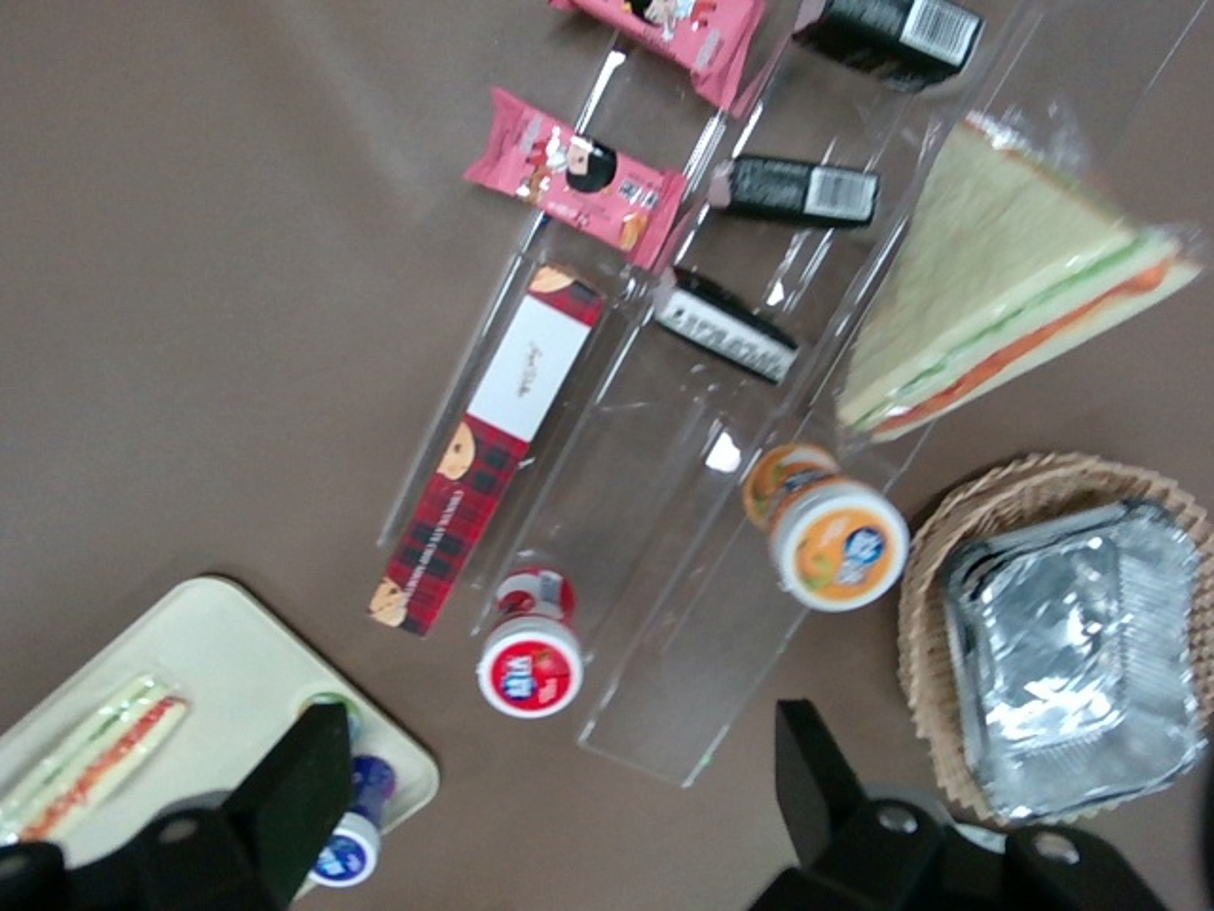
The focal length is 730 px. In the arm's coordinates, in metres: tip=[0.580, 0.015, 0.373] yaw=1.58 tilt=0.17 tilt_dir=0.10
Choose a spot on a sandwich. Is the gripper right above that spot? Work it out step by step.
Sandwich: pixel (1017, 264)
Where the gripper would land: (593, 375)
Gap right in the image ≈ 0.170 m
Gap up in the image ≈ 0.081 m
Image right, in the arm's axes = (cos(yaw), sin(yaw)) = (cos(1.58), sin(1.58)) = (-0.009, 1.000)
Image up, in the arm's axes = (-sin(yaw), cos(yaw)) = (-1.000, -0.009)
Move = gap right * image right + gap up * image up = 0.170 * (-0.009, 1.000) + 0.081 * (-1.000, -0.009) = (-0.083, 0.169) m
Goal = tip + move = (0.580, 0.015) + (-0.083, 0.169) = (0.497, 0.184) m
Distance to move = sqrt((-0.083)^2 + 0.169^2) = 0.188 m
Lined up (within 0.02 m)? 0.188 >= 0.02, so no
